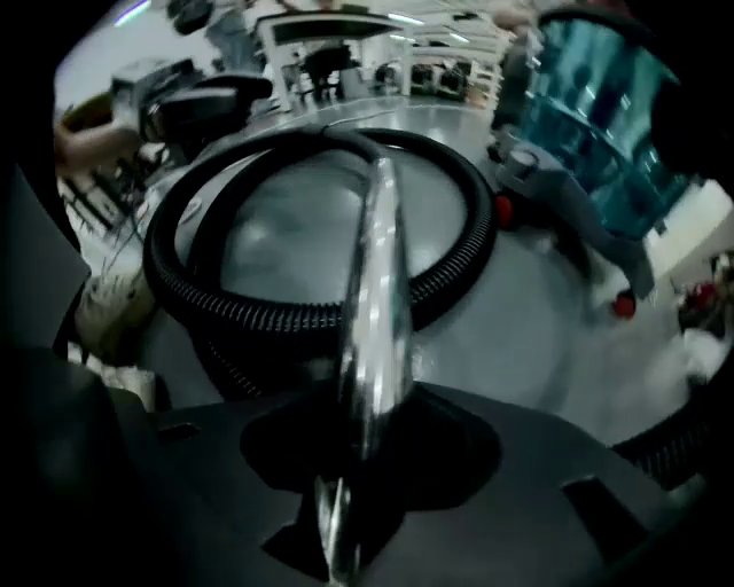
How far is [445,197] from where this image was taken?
0.227m

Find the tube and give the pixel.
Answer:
(373, 311)

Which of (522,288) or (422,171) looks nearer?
(522,288)

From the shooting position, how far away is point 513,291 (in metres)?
0.165

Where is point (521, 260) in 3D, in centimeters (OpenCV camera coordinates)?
(19.3, -4.6, 18.3)

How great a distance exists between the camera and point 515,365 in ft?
0.436

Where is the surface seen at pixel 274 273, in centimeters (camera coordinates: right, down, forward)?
(-11.5, -2.6, 18.8)

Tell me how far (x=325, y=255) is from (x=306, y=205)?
0.109m

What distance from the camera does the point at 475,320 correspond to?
155 mm

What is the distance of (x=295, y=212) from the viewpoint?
0.759ft

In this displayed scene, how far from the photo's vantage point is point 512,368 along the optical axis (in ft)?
0.432

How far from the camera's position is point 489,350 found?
0.464 ft

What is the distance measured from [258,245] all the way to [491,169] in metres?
0.482

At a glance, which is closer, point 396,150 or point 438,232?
point 438,232

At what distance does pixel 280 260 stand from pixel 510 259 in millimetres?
287

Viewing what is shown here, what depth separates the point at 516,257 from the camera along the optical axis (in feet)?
0.608

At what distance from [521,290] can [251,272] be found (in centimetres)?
32.5
